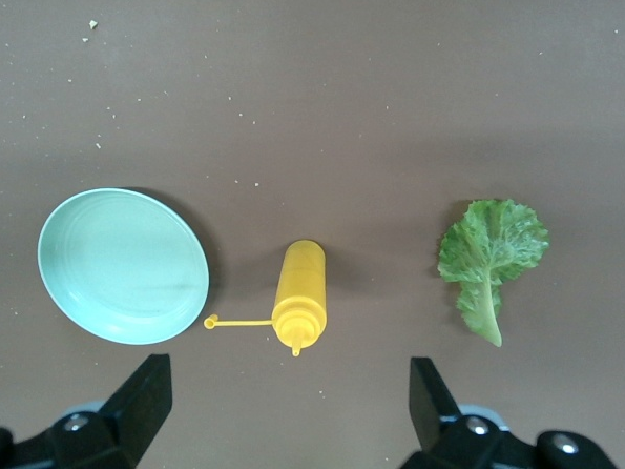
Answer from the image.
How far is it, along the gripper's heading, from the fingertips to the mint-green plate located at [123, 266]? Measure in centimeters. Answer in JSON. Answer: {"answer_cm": 32.3}
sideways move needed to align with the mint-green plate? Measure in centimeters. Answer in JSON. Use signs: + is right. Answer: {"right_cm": -22.4}
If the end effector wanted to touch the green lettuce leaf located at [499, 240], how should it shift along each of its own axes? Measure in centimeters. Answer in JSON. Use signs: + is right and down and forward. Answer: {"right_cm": 21.1, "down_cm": -0.3, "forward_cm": 28.4}
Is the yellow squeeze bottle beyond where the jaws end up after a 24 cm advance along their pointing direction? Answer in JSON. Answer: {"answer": false}
